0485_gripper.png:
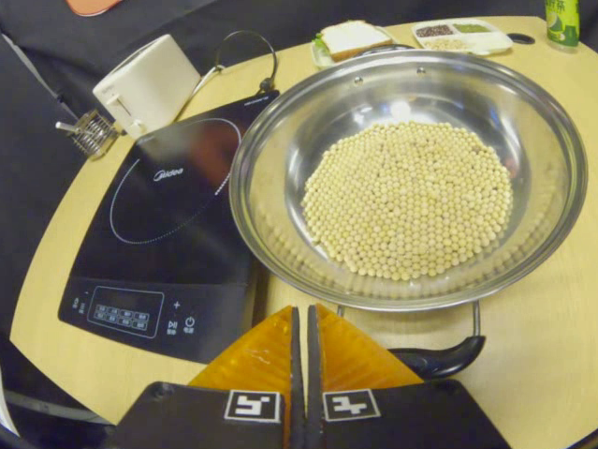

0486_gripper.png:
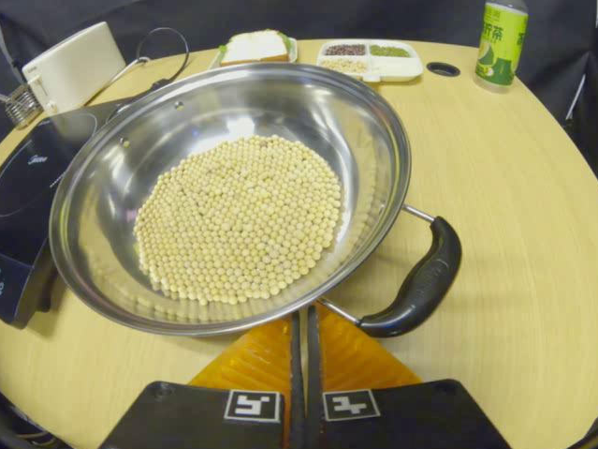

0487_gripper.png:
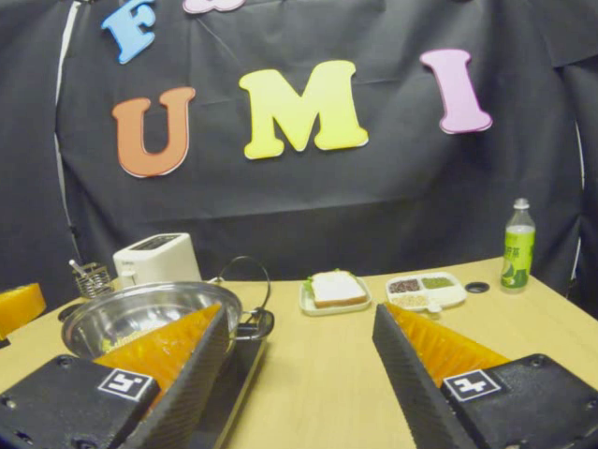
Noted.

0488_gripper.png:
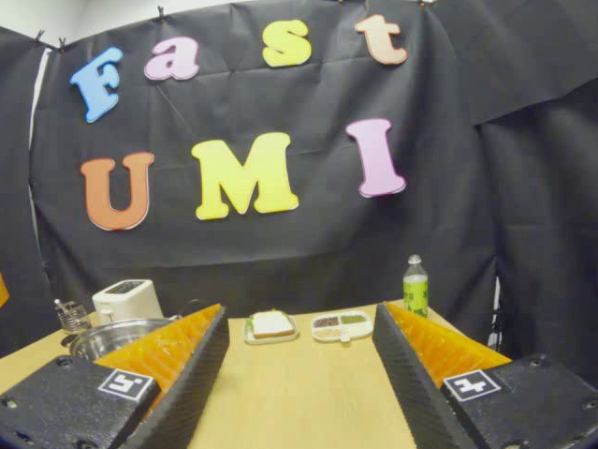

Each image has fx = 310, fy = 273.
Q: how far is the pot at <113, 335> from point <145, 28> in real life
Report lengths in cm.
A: roughly 141 centimetres
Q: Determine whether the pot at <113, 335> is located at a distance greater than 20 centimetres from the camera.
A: Yes
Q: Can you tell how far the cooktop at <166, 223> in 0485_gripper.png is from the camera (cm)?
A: It's about 29 centimetres away.
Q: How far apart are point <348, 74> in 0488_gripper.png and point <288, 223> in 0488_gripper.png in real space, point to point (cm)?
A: Approximately 68 centimetres.
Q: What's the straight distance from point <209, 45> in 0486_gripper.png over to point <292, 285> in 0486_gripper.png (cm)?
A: 75 centimetres
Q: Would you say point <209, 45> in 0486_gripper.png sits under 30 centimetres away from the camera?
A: No
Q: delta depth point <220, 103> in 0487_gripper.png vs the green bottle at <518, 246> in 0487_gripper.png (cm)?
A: 36 centimetres.
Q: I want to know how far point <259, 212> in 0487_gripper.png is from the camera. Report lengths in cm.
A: About 88 centimetres.
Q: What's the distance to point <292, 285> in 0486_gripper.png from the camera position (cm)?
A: 19 centimetres from the camera.
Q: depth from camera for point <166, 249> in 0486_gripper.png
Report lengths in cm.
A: I'd say 21 centimetres.
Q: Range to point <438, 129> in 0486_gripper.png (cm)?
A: 30 centimetres.
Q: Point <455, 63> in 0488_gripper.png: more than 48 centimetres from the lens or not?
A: Yes
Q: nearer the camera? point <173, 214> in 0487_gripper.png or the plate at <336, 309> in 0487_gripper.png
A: The plate at <336, 309> in 0487_gripper.png is closer to the camera.
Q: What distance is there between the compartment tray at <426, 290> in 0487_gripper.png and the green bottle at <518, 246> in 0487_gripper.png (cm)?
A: Looks like 22 centimetres.
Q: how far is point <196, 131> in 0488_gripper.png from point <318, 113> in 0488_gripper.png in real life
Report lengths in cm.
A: I get 46 centimetres.
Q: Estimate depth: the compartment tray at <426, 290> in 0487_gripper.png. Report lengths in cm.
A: It's roughly 59 centimetres from the lens.
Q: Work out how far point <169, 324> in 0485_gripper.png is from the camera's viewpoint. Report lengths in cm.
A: Estimated at 22 centimetres.
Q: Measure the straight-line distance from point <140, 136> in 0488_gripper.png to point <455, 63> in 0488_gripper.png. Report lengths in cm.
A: 135 centimetres or so.
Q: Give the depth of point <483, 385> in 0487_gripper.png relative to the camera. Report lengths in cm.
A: It's roughly 6 centimetres from the lens.
